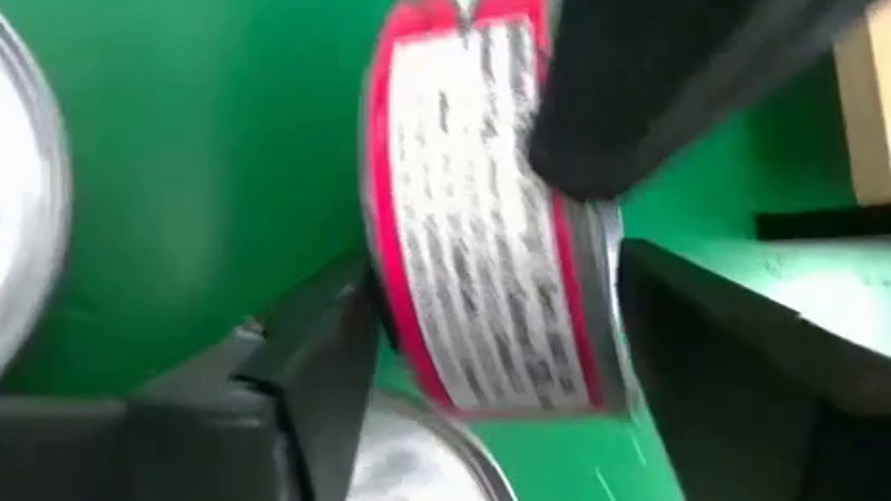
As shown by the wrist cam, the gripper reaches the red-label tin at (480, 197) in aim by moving up.
